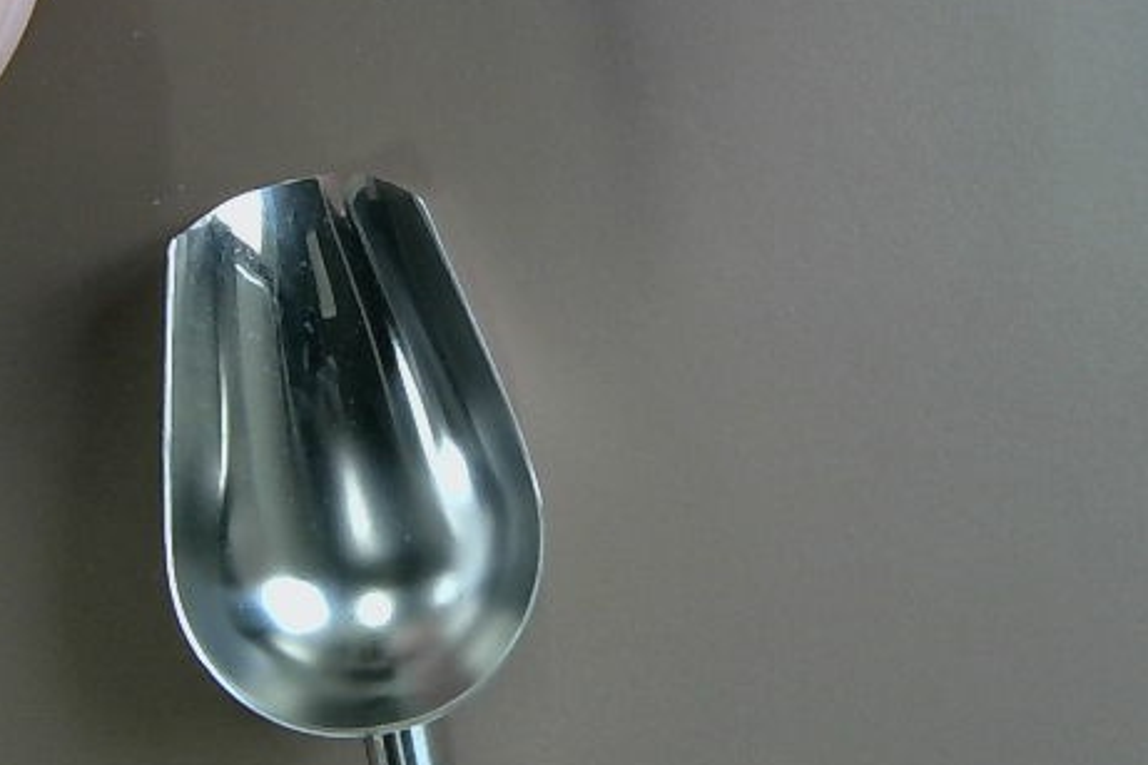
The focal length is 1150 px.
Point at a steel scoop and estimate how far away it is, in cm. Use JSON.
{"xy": [349, 479], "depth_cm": 31.5}
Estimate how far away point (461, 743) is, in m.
0.35
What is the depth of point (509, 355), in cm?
34.0
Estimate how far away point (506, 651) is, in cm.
30.0
